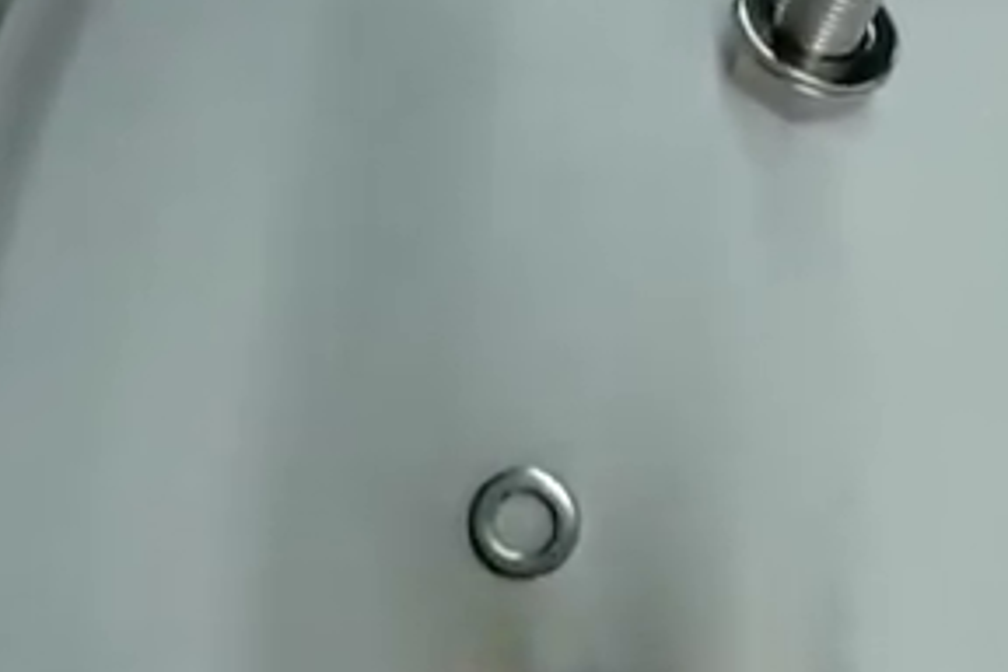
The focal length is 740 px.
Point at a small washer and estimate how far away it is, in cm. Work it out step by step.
Location: (512, 488)
Edge pixels: (525, 467), (525, 579)
Apparent size = 579 − 467 = 112 px
Real size ≈ 2.0 cm
Depth = focal length × real size / apparent size = 740 × 2.0 / 112 = 13.2 cm
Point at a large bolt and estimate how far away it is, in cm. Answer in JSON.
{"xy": [813, 33], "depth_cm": 12.6}
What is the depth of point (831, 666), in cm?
12.5
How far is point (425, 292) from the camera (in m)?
0.138
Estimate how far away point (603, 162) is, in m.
0.143
